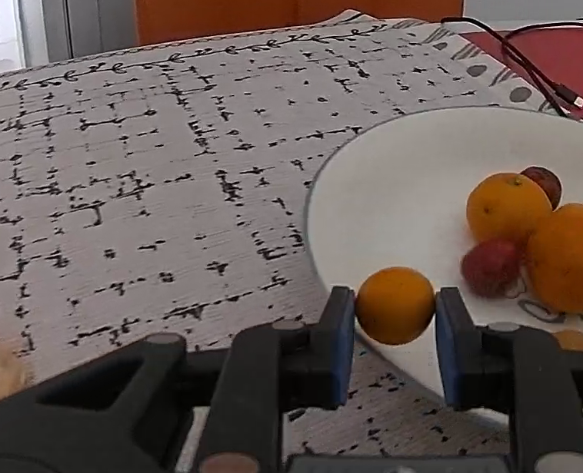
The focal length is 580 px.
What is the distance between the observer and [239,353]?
95 mm

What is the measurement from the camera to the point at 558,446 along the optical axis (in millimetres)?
63

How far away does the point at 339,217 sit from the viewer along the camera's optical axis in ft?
0.761

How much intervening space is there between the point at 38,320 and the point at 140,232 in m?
0.066

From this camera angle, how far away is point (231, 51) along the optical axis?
43.8 cm

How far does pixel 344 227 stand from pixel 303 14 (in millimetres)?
593

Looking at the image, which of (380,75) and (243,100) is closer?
(243,100)

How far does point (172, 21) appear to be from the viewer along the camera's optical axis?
1.947ft

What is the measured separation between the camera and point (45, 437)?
0.224ft

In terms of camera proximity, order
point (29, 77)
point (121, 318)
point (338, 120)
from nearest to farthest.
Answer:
point (121, 318) < point (338, 120) < point (29, 77)

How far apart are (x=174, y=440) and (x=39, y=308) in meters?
0.165

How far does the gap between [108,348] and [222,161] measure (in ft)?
0.429

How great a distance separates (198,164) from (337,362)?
22.2 centimetres

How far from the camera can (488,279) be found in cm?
22.5

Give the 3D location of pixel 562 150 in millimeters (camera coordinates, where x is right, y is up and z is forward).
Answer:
(145, 45, 281)

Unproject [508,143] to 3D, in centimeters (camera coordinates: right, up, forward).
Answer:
(11.5, 4.9, 28.6)

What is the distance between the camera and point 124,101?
35.8 centimetres

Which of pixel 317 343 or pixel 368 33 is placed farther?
pixel 368 33

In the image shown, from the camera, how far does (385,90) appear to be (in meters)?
0.383

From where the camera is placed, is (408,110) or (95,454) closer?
(95,454)

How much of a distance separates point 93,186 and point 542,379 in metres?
0.261

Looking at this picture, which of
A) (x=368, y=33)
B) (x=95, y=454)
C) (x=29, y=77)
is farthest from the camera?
(x=368, y=33)

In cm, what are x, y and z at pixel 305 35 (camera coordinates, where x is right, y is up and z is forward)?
(0.9, 16.9, 46.3)
